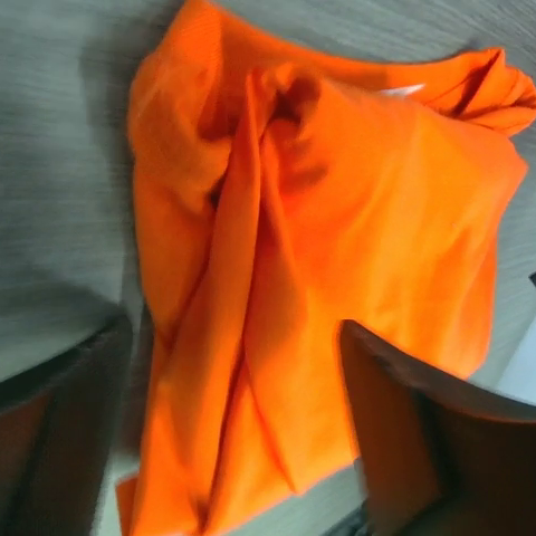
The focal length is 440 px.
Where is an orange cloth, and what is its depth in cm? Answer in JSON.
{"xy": [307, 200], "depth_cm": 14.1}
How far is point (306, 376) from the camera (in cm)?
15.5
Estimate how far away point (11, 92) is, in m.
0.100
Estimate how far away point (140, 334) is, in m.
0.159
